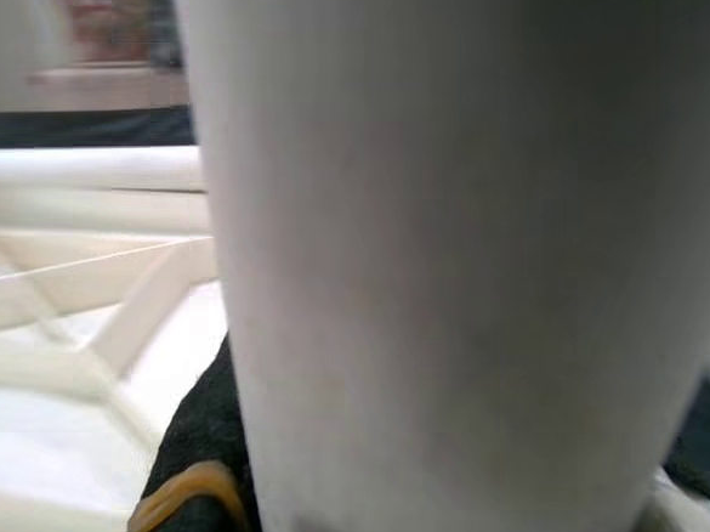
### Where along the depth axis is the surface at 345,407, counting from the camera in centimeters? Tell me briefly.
Approximately 6.1 centimeters.

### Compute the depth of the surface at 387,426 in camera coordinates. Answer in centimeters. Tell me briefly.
Looks like 6.1 centimeters.

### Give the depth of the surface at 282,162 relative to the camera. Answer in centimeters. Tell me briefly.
5.1 centimeters.

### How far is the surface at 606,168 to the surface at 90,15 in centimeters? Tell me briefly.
About 104.8 centimeters, straight-line.

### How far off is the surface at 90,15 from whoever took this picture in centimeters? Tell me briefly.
It's about 85.6 centimeters away.

